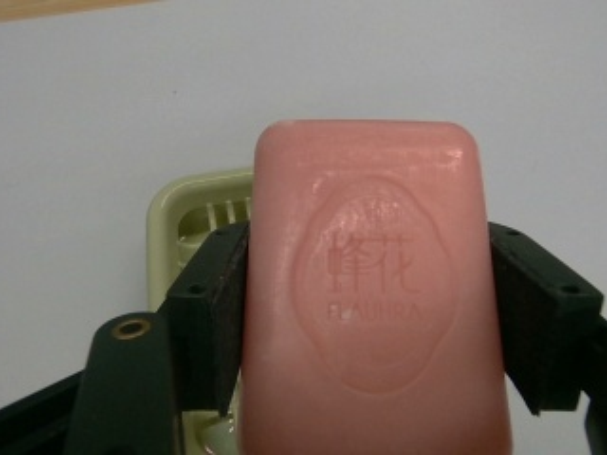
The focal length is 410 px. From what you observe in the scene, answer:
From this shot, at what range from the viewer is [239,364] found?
81 millimetres

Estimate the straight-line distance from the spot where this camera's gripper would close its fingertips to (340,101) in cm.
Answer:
15.5

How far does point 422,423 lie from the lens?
2.82 inches

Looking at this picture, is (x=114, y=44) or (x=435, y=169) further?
(x=114, y=44)

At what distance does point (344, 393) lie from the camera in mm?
73

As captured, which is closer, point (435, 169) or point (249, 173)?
point (435, 169)

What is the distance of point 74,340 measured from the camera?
0.178 meters

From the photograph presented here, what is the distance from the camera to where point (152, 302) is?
0.154 metres

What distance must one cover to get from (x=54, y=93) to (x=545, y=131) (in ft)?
0.946

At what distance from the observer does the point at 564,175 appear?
8.73 inches

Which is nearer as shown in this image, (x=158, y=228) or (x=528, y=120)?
(x=158, y=228)

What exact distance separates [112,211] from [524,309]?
0.628 feet

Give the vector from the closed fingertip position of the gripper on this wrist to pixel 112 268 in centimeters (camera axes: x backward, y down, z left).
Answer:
(-8.0, 1.1, 10.2)

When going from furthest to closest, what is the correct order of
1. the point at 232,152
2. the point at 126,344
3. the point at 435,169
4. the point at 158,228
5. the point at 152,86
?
the point at 152,86
the point at 232,152
the point at 158,228
the point at 435,169
the point at 126,344

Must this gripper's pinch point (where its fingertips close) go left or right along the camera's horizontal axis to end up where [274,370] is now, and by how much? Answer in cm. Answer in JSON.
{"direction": "left", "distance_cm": 1.9}

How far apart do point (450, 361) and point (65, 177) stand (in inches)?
8.38

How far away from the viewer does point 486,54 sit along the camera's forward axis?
0.266 m

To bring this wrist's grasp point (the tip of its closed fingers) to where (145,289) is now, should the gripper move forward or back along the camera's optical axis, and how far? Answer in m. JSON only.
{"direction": "forward", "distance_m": 0.076}

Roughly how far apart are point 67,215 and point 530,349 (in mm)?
208

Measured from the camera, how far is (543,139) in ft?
0.766

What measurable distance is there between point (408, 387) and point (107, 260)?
0.542 feet

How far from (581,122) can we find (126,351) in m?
0.276

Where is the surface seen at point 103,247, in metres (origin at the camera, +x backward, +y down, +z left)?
(-0.198, 0.009, 0.095)

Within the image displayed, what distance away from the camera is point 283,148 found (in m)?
0.086

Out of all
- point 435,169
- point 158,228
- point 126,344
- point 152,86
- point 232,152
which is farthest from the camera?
point 152,86

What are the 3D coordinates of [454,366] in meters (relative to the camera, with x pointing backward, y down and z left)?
(-0.074, 0.026, -0.028)

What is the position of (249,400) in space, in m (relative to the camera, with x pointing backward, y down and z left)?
(-0.076, 0.032, 0.010)
